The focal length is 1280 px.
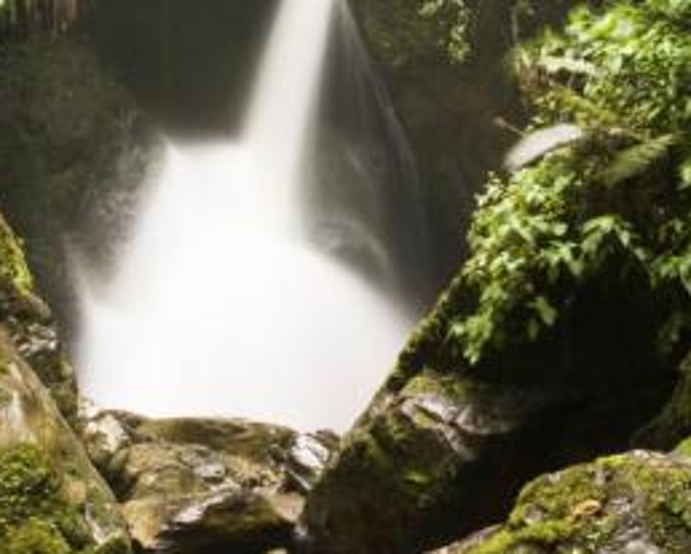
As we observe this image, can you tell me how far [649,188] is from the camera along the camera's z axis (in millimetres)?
7126

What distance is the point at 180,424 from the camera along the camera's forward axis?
997 centimetres

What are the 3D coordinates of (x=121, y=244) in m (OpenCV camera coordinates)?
(-2.42, -0.35, 13.74)

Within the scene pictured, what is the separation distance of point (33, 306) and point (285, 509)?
7.29 feet

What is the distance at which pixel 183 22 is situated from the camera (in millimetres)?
16158

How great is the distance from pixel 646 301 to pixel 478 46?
15.9 feet

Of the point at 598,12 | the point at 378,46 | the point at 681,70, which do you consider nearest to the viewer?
the point at 681,70

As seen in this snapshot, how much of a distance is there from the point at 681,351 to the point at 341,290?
254 inches

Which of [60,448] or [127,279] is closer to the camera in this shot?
[60,448]

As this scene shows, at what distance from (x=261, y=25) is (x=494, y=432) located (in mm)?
9570

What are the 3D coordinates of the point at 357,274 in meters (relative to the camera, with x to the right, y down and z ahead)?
(0.12, -0.03, 13.67)

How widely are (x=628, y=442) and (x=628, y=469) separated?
2225 millimetres

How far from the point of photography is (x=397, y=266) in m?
13.8

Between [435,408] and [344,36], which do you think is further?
[344,36]

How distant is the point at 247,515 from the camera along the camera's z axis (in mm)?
8394

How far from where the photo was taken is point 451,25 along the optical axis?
39.4ft

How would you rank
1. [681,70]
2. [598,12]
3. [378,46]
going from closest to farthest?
1. [681,70]
2. [598,12]
3. [378,46]

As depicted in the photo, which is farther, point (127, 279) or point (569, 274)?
point (127, 279)

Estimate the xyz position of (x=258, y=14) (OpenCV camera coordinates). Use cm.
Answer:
(-109, -325, 1592)

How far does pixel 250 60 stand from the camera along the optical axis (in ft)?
51.3

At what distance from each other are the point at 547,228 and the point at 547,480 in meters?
2.16

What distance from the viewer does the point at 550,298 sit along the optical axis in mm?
7334

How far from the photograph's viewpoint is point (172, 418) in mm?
10089
